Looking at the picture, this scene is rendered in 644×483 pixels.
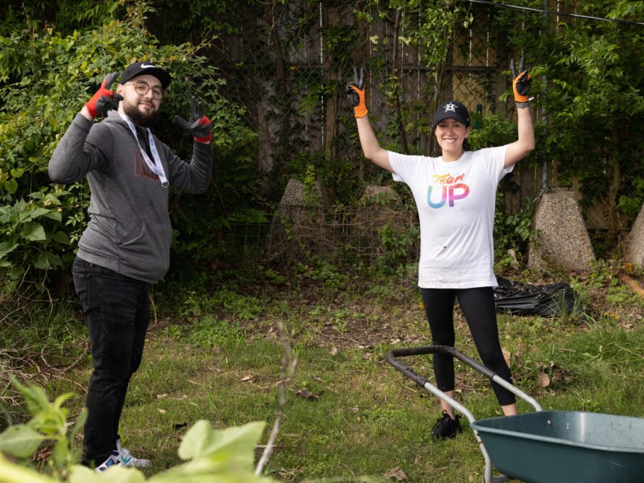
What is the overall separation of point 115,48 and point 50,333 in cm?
247

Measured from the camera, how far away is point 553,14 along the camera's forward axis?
25.9 feet

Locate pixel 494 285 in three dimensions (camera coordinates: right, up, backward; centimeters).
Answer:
(89, -23, -385)

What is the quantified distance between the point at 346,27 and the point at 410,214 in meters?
2.53

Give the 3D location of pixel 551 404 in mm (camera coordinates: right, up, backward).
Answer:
(1415, -1005, -4589)

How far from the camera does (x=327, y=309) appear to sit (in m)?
6.79

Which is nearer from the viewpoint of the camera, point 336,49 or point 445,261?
point 445,261

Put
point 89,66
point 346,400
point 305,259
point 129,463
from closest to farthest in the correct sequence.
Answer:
point 129,463 < point 346,400 < point 89,66 < point 305,259

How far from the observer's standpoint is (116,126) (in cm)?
344

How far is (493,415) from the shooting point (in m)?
4.50

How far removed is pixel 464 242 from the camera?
12.6 ft

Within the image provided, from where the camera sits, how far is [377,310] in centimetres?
680

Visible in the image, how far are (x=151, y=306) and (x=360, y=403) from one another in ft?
8.66

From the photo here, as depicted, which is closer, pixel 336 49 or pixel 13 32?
pixel 13 32

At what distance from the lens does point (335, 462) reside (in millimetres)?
3893

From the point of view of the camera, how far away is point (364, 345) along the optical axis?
5963mm

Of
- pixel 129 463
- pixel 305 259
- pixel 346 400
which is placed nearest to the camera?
pixel 129 463

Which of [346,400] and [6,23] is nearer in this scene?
[346,400]

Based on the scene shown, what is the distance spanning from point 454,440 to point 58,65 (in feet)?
15.1

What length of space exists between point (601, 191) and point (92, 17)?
5896 mm

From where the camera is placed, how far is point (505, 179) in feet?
28.8

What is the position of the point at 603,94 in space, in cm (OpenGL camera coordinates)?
(287, 150, -760)

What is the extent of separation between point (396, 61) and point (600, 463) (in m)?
6.91
